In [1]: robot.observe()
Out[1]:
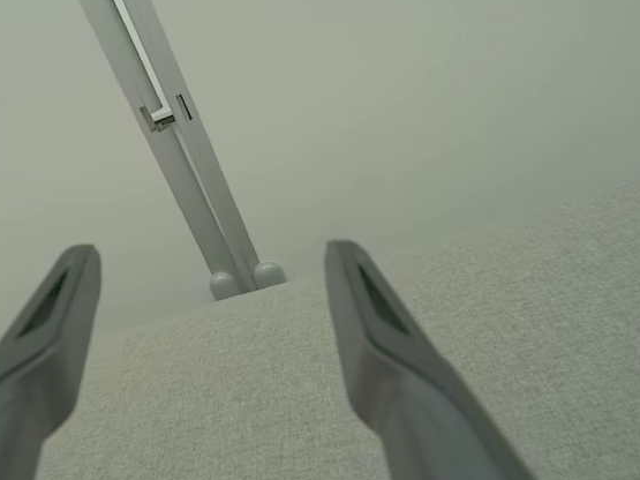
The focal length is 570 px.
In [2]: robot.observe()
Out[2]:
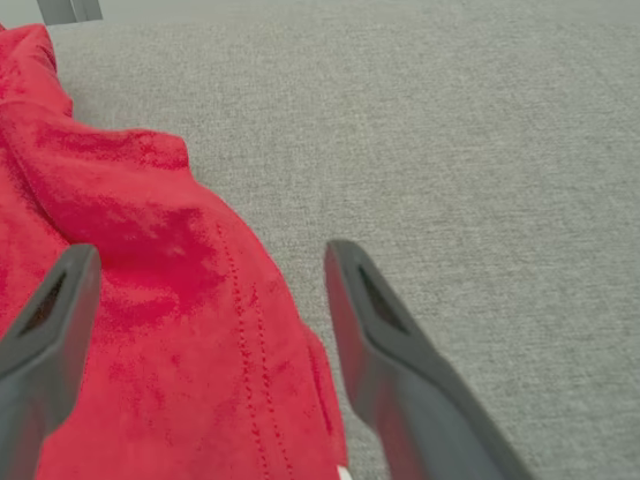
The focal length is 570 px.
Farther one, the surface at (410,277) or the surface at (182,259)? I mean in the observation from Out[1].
The surface at (182,259)
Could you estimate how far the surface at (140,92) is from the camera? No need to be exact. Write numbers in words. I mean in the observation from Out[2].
Two hundred sixty-six millimetres
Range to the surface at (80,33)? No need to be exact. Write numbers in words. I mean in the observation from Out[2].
Three hundred twenty-one millimetres
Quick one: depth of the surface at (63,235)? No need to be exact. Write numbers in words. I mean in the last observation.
One hundred seventy-one millimetres
